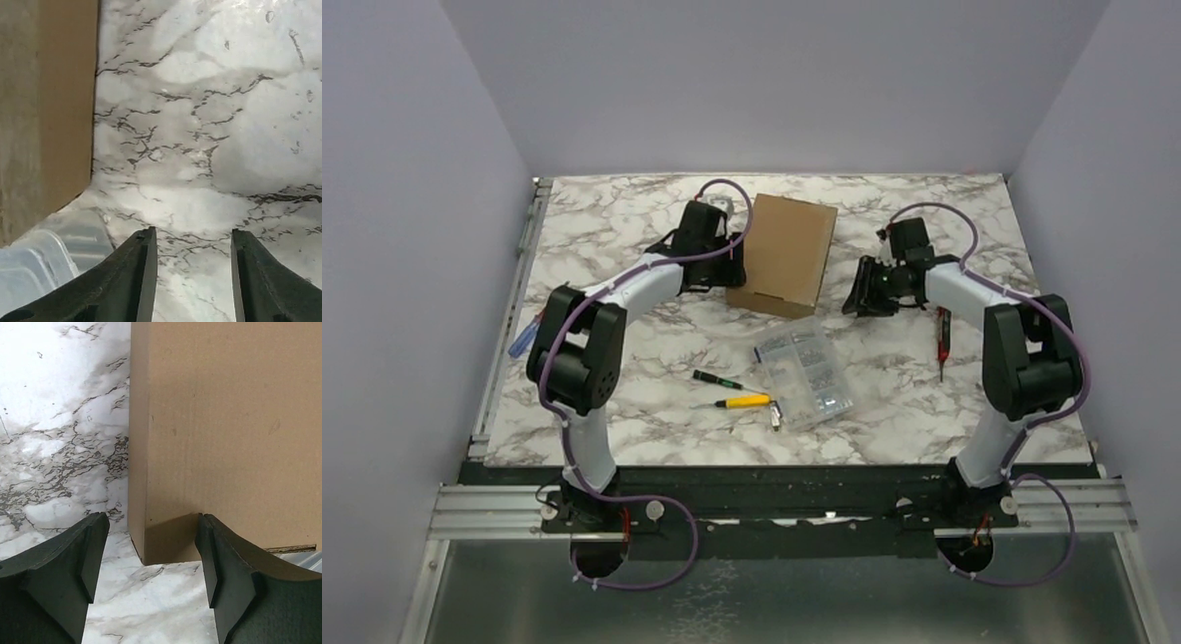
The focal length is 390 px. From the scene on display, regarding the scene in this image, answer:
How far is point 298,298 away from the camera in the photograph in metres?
0.08

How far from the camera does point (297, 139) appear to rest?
14.5 cm

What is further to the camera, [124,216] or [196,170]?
[124,216]

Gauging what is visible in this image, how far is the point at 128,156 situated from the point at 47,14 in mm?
71

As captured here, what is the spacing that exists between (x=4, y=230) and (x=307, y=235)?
0.12 meters

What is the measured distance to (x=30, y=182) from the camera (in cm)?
16.4

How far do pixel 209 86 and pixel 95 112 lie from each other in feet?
0.20

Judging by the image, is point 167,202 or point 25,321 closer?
point 25,321

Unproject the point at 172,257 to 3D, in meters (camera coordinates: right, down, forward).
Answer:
(0.006, 0.050, 0.201)

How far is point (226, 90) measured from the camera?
0.15m

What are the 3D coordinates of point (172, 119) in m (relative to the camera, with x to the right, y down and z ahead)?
(0.005, -0.018, 0.172)

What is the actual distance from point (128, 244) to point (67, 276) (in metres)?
0.08

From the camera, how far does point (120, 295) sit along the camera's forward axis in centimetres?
9.5

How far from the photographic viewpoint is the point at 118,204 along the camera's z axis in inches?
8.18

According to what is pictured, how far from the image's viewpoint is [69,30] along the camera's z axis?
160mm

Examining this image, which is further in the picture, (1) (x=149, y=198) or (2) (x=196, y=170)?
(1) (x=149, y=198)

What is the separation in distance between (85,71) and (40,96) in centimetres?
2.7

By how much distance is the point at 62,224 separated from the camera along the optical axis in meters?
0.23

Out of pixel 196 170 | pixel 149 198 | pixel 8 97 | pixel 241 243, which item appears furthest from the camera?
pixel 149 198

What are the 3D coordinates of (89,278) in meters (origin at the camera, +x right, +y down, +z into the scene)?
(-0.017, 0.029, 0.097)

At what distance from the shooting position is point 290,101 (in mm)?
142

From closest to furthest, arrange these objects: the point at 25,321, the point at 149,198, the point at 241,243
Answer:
the point at 25,321 < the point at 241,243 < the point at 149,198

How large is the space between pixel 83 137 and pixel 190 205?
2.32 inches
